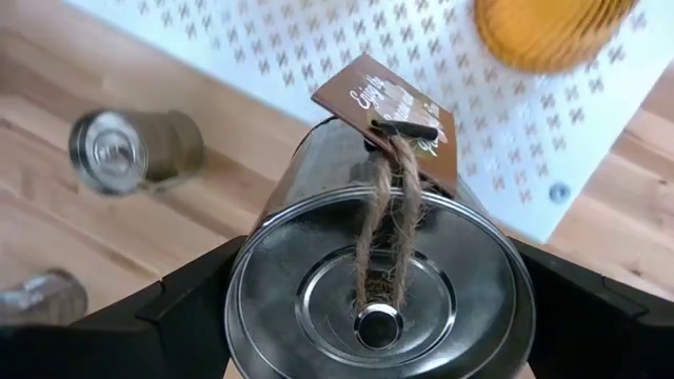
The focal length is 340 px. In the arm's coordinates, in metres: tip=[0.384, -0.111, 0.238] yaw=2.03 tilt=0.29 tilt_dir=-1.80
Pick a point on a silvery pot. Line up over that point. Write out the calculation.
Silvery pot: pixel (379, 290)
Going straight down, the gripper lands at: (377, 249)
Gap right in the image ≈ 0.004 m
Gap up in the image ≈ -0.001 m
Image right, in the arm's axes = (cos(yaw), sin(yaw)) = (cos(2.03), sin(2.03)) = (-0.443, 0.896)
Image up, in the arm's axes = (-sin(yaw), cos(yaw)) = (-0.896, -0.443)
Move = gap right * image right + gap up * image up = 0.004 * (-0.443, 0.896) + (-0.001) * (-0.896, -0.443) = (-0.001, 0.004) m
New position = tip + move = (0.384, -0.111) + (-0.001, 0.004) = (0.383, -0.107) m
Length of the move = sqrt((-0.001)^2 + 0.004^2) = 0.004 m
Lined up already (within 0.02 m)? 0.004 < 0.02, so yes
